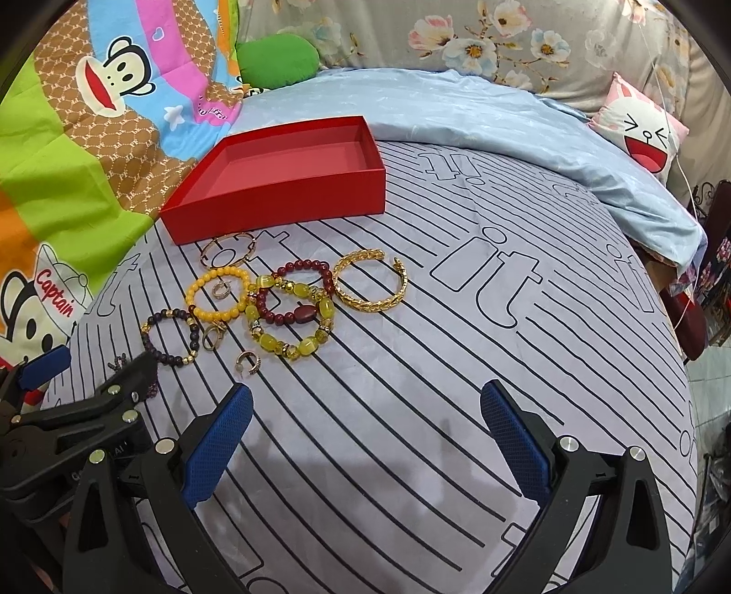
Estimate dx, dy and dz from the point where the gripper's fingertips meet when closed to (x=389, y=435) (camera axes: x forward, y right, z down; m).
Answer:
(0.021, 0.012, 0.036)

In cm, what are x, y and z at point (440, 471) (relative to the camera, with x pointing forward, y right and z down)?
(13.4, 4.1, 9.0)

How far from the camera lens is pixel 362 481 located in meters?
0.133

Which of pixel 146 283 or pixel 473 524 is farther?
pixel 146 283

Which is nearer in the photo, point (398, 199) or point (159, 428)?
point (159, 428)

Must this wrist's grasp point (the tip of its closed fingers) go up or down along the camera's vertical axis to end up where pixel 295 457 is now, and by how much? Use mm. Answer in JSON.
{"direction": "down", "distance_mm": 48}

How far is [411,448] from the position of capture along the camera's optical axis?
0.144 m

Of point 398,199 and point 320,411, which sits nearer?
point 320,411

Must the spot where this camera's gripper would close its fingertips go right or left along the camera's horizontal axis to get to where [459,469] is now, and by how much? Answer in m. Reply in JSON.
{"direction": "right", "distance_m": 0.051}

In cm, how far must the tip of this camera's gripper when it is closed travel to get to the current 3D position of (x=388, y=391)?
4.2

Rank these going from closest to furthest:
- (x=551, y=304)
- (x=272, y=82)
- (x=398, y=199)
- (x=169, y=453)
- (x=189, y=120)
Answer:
(x=169, y=453) → (x=551, y=304) → (x=398, y=199) → (x=189, y=120) → (x=272, y=82)

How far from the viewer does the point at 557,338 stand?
0.180 m

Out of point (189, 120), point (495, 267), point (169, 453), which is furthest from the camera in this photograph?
point (189, 120)

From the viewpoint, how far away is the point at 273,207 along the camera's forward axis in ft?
0.837

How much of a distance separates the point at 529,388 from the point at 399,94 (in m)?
0.698

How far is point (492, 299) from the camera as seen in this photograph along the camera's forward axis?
0.675 feet

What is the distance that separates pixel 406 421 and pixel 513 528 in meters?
0.095

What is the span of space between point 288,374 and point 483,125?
0.514m

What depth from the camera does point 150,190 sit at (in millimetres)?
329

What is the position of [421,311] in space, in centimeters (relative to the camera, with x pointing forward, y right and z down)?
(20.2, 3.9, 0.3)

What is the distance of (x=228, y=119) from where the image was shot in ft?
1.443

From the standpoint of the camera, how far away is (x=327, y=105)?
1.583ft

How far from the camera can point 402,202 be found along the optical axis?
29.1cm

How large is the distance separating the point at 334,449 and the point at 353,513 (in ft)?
0.128

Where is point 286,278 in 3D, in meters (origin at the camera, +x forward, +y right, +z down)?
(0.226, -0.066, -0.024)

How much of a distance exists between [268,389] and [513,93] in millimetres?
1143

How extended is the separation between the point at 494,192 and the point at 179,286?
36.9cm
